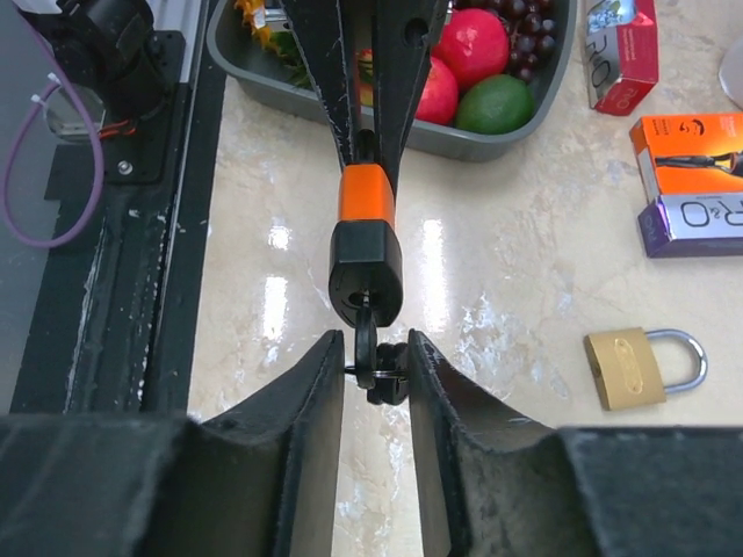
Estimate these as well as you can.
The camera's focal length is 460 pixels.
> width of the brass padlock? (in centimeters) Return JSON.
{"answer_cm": 6}
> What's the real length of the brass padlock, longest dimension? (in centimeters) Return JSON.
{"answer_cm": 10}
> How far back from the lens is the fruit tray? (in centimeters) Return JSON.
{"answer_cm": 43}
